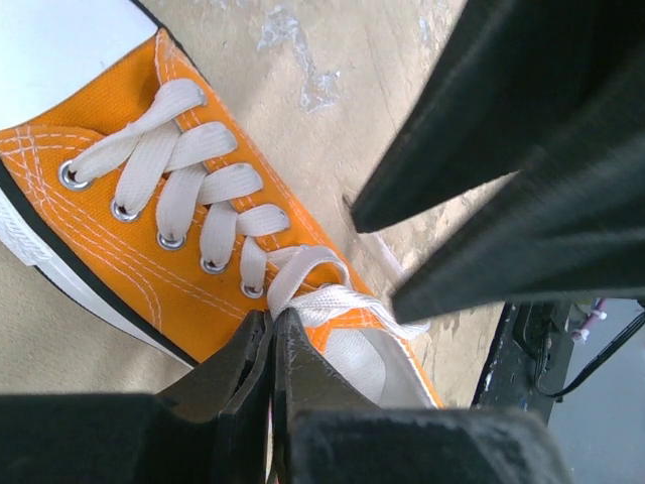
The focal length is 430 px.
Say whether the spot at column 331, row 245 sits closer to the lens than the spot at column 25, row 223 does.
no
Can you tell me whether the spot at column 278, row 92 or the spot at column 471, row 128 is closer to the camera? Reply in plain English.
Going with the spot at column 471, row 128.
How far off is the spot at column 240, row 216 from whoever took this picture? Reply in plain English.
Somewhere near 14.2 cm.
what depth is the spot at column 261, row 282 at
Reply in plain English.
I'd say 14.9 cm.
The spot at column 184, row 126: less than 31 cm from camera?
yes
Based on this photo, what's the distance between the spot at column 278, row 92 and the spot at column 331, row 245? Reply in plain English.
Somewhere around 9.4 cm.
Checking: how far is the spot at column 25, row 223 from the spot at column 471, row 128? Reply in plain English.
It comes to 13.0 cm.
